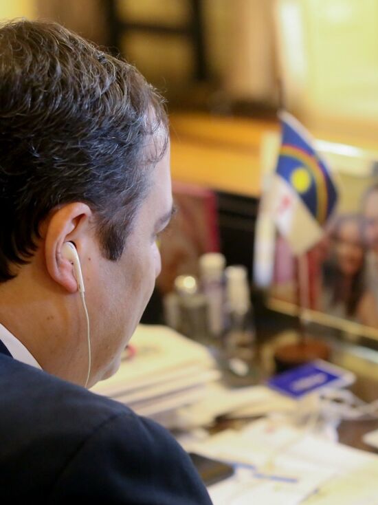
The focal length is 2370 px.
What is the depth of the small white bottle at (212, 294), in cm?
251.7
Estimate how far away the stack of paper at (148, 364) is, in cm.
229.4
